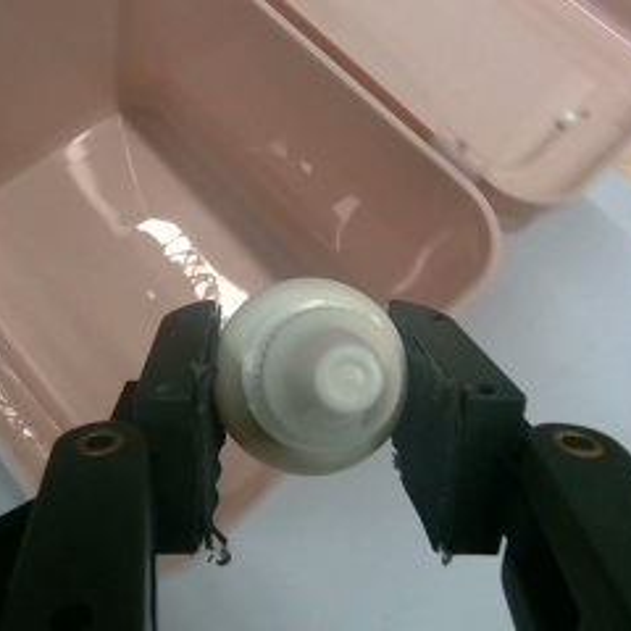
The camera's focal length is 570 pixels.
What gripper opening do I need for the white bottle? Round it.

I'd say 0.03 meters.

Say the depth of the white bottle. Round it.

I'd estimate 0.08 meters.

